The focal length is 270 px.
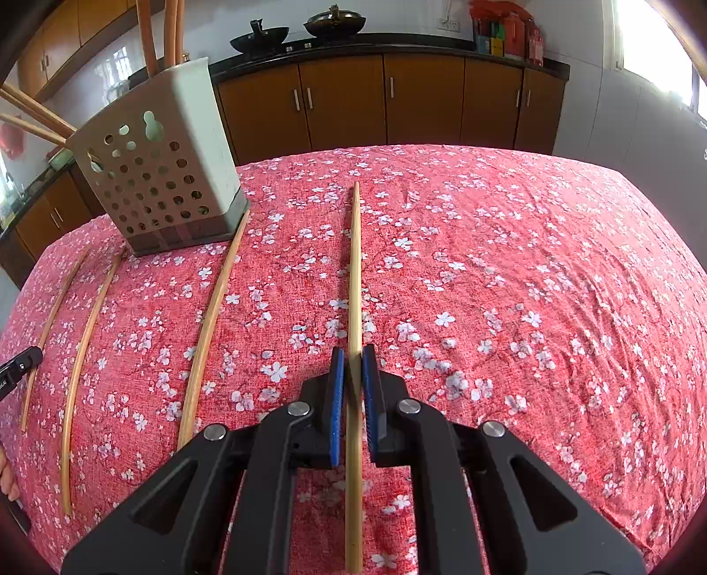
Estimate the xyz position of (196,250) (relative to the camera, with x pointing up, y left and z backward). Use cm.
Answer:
(3.0, 12.8, -19.7)

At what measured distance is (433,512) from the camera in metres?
0.037

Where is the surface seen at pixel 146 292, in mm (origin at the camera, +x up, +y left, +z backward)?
(-4, 162, -170)

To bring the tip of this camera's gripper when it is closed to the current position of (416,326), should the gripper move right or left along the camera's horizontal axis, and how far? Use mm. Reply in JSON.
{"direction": "right", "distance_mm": 32}

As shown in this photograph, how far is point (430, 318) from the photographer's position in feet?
0.458

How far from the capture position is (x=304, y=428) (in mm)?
69

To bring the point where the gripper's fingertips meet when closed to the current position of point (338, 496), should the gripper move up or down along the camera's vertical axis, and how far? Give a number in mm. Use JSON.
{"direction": "down", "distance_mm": 49}

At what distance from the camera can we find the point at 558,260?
160mm

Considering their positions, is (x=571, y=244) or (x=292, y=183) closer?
(x=571, y=244)

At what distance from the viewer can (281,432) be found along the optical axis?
6.3cm

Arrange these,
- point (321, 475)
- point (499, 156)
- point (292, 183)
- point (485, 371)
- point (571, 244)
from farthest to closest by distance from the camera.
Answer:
1. point (499, 156)
2. point (292, 183)
3. point (571, 244)
4. point (485, 371)
5. point (321, 475)

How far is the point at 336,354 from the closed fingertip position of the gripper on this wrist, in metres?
0.024

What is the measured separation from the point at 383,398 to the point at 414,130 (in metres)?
1.397

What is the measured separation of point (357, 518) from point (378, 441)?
51mm

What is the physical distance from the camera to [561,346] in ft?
0.387

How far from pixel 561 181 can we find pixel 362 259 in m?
0.288

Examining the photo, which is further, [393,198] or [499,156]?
[499,156]

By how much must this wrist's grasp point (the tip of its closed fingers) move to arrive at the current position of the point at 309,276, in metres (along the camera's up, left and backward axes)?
(0.043, 0.028, -0.037)

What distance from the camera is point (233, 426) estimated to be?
108 mm

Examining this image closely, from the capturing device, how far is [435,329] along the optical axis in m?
0.135

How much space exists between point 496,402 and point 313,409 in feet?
0.285

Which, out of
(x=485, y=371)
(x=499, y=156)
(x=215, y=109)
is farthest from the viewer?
(x=499, y=156)

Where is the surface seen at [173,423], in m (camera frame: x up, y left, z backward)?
(-0.071, 0.094, -0.107)

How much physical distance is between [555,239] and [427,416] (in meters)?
0.195

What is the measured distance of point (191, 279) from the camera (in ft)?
0.570

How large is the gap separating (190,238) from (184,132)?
0.093 metres

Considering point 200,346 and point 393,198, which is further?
point 393,198
